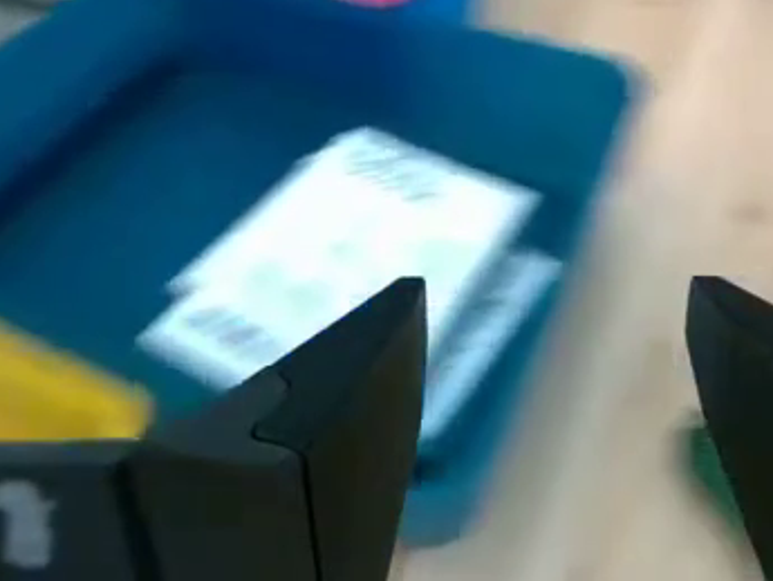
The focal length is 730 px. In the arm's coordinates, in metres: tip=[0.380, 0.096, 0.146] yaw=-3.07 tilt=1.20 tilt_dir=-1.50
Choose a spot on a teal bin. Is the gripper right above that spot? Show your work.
Teal bin: at (182, 155)
Going straight down, the gripper lands: below the image
Gap right in the image ≈ -0.158 m
Gap up in the image ≈ 0.193 m
Image right, in the arm's axes = (cos(yaw), sin(yaw)) = (cos(-3.07), sin(-3.07)) = (-0.997, -0.072)
Image up, in the arm's axes = (-sin(yaw), cos(yaw)) = (0.072, -0.997)
Move = gap right * image right + gap up * image up = -0.158 * (-0.997, -0.072) + 0.193 * (0.072, -0.997) = (0.171, -0.181) m
Goal = tip + move = (0.380, 0.096) + (0.171, -0.181) = (0.551, -0.085) m
Distance to move = sqrt(0.171^2 + (-0.181)^2) = 0.249 m
Lined up (within 0.02 m)? 0.249 >= 0.02, so no
